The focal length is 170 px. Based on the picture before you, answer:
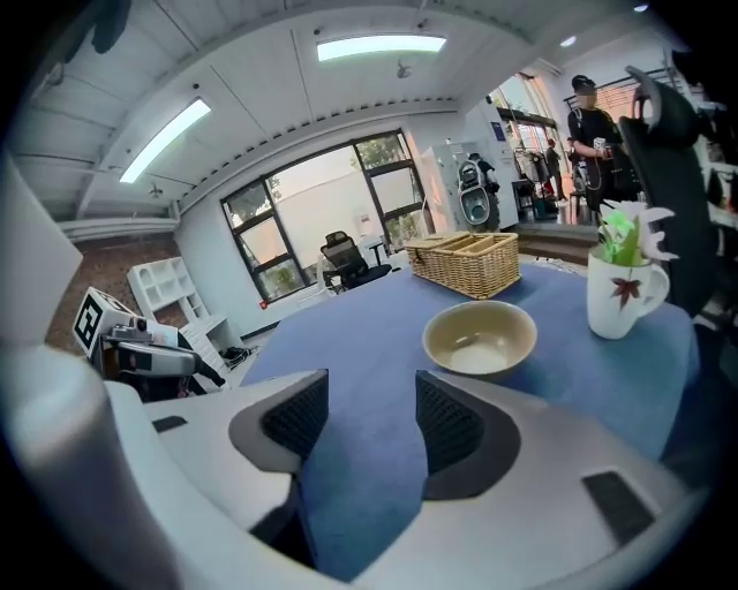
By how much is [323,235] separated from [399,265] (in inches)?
57.52

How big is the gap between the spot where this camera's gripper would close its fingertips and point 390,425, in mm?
103

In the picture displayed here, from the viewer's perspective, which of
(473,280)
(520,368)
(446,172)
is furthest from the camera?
(446,172)

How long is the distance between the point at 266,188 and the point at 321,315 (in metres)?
3.320

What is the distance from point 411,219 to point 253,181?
3.093m

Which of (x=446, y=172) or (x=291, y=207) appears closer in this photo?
(x=446, y=172)

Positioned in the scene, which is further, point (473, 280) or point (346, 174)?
point (346, 174)

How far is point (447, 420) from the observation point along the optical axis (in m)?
0.072

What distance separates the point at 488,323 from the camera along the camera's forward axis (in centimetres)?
19.7

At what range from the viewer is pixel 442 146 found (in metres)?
2.128

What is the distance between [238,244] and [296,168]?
1753mm

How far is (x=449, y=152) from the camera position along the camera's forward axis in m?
2.160

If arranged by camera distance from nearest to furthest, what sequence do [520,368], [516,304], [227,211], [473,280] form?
[520,368] → [516,304] → [473,280] → [227,211]

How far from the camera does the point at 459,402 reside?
6.6cm

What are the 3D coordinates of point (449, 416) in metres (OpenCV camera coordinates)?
(0.038, 0.064, 0.071)

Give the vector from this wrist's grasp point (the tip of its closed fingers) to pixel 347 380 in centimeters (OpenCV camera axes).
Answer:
(-2.9, 8.1, 12.9)

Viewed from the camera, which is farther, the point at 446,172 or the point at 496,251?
the point at 446,172

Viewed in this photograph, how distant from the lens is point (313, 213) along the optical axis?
9.362 feet

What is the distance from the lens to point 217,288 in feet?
8.749

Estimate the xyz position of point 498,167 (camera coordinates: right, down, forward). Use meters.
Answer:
(2.444, -2.370, 2.498)

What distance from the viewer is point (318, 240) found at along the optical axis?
9.817 ft

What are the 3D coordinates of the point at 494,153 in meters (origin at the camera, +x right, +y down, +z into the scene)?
(2.390, -2.679, 2.460)

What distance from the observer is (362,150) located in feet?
8.738

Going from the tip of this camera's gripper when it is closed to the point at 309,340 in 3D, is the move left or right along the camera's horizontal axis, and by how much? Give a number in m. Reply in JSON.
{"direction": "left", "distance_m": 0.144}

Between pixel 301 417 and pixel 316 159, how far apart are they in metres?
3.608

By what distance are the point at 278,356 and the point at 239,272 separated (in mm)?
3262

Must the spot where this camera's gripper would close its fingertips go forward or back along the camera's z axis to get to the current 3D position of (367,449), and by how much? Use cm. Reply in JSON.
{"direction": "forward", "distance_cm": 2.8}
